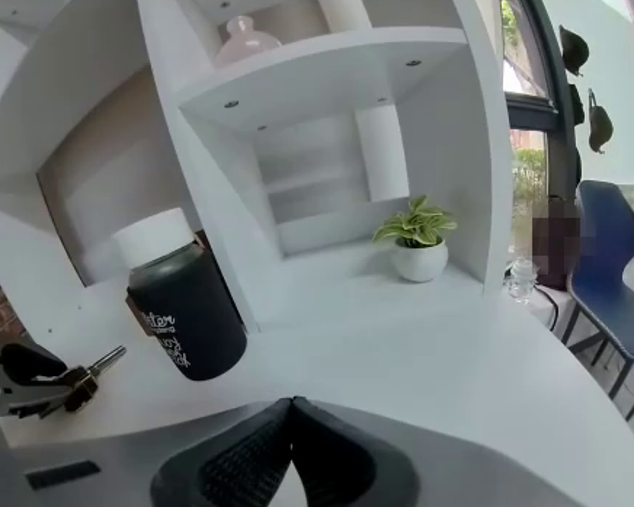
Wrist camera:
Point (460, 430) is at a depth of 9.1 centimeters.
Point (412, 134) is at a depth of 31.2 centimeters.
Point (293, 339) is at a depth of 20.3 centimeters.
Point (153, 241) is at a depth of 14.1 centimeters.
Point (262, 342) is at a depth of 20.8 centimeters.
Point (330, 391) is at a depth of 14.0 centimeters.
